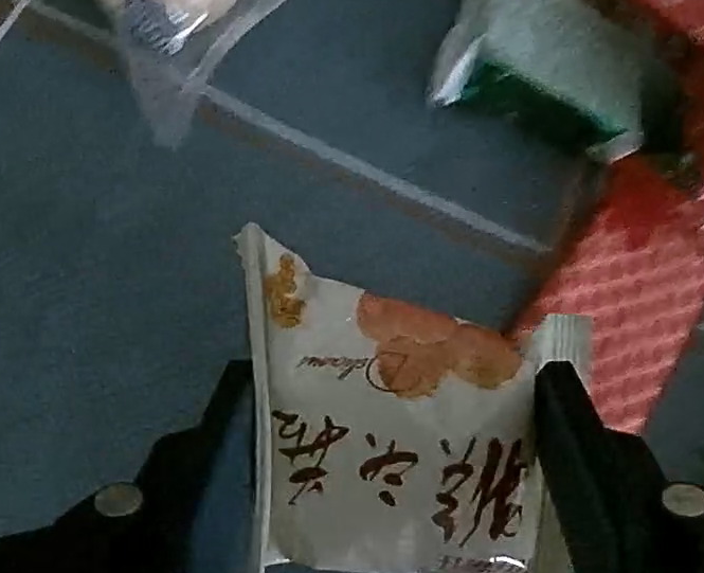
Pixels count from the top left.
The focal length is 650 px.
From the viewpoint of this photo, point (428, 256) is 18.8 cm away.
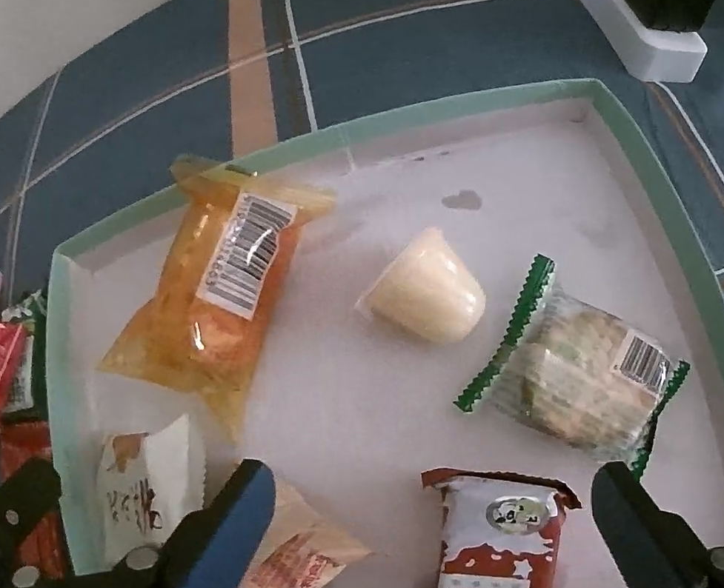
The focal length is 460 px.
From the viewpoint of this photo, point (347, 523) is 16.0 cm away.
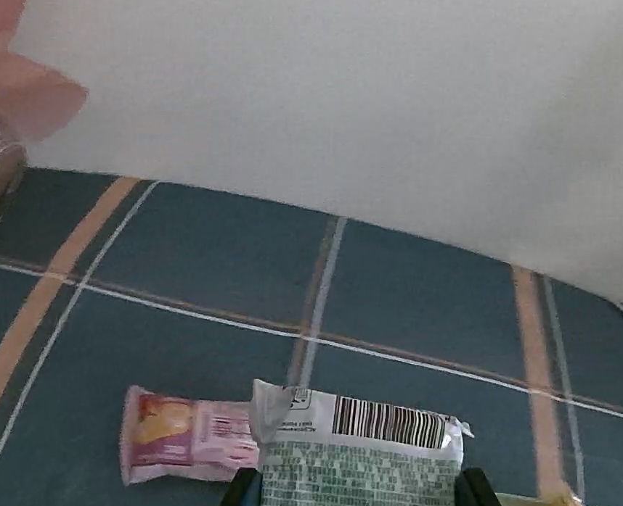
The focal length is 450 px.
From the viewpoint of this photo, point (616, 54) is 30.9 cm away.
